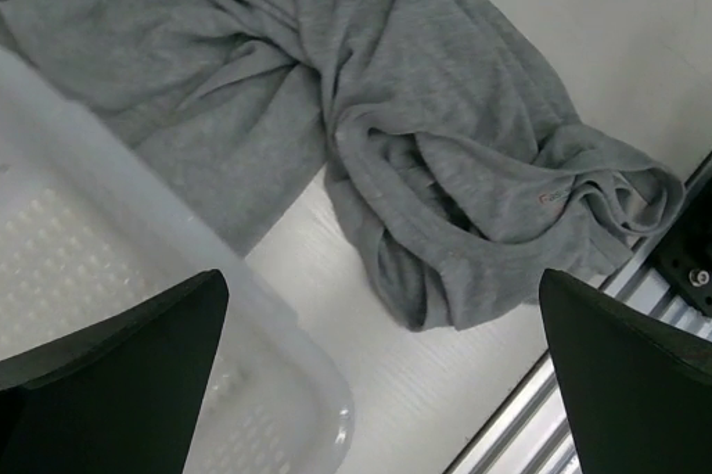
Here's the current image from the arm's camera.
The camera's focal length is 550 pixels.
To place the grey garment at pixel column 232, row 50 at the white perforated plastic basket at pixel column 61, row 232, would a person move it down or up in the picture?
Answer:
Down
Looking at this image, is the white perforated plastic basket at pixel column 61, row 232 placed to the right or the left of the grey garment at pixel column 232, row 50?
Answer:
Left
